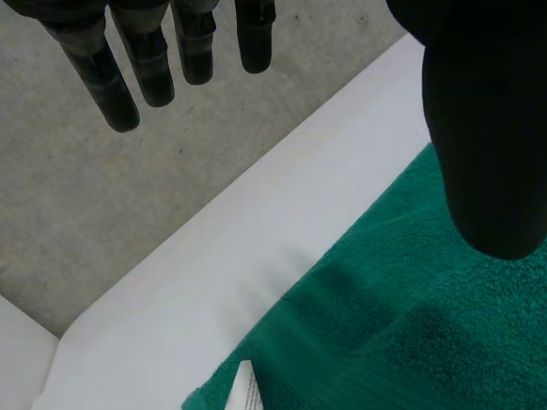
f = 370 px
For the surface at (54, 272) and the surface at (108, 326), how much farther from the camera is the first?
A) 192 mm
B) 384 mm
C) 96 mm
C
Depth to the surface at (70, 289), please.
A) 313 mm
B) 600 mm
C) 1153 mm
B
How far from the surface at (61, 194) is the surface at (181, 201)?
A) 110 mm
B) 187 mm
B
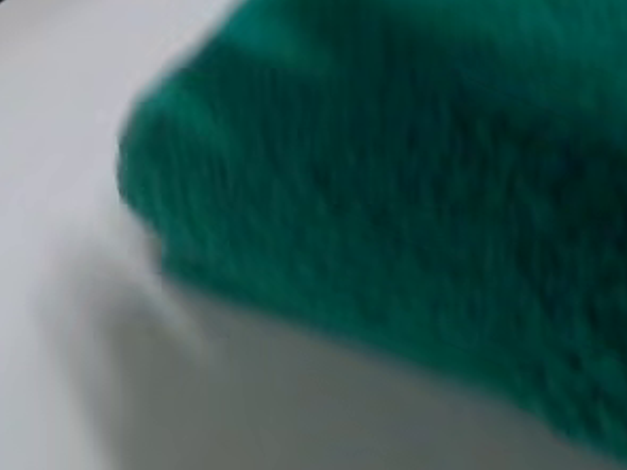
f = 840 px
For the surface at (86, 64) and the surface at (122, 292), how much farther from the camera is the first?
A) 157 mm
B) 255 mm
A
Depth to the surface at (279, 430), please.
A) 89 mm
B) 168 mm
B
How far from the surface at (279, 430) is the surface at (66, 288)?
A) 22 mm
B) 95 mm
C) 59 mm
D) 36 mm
B
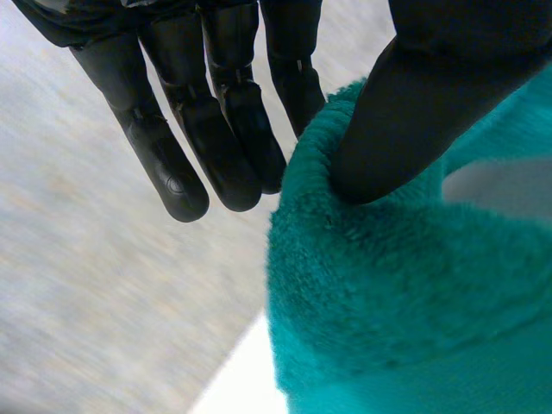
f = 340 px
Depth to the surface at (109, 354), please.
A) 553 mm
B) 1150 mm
A
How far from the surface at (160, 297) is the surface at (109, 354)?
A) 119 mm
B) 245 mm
A
